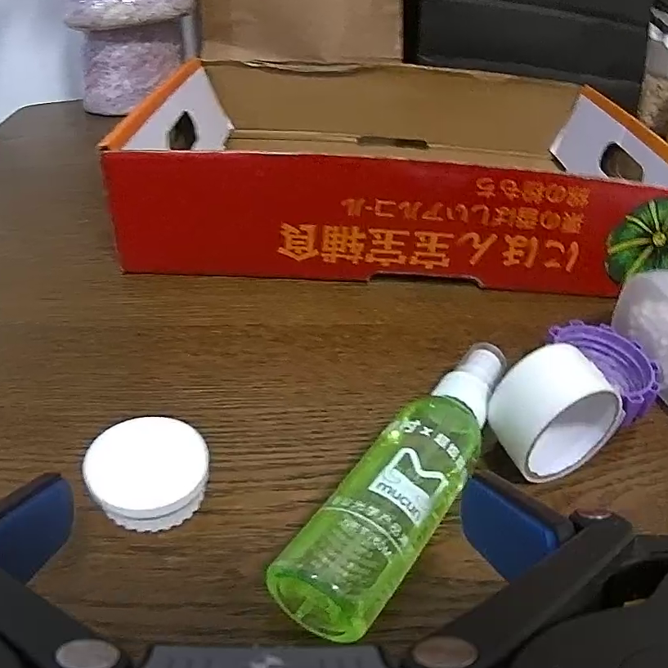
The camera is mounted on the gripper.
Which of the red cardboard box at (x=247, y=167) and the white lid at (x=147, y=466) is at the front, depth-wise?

the white lid

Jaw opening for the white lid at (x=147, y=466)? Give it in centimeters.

4.1 cm

